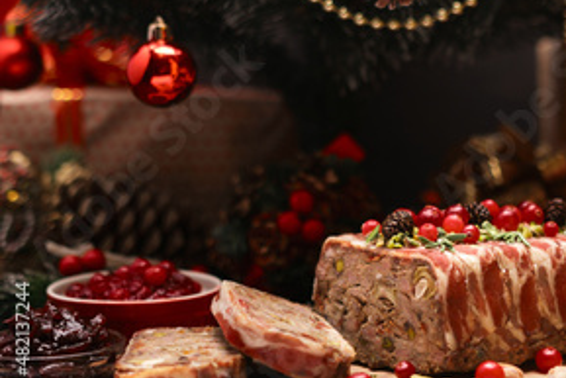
The actual length of the pinecone at x=124, y=220 is close to 4 inches.
Edge to edge, the pinecone at x=124, y=220 spans 2 inches.
When the pinecone at x=124, y=220 and the terrine loaf at x=474, y=300 are compared by distance to the camera, the closer is the terrine loaf.
From the pinecone at x=124, y=220 to the terrine loaf at x=474, y=300 it is 12 inches.
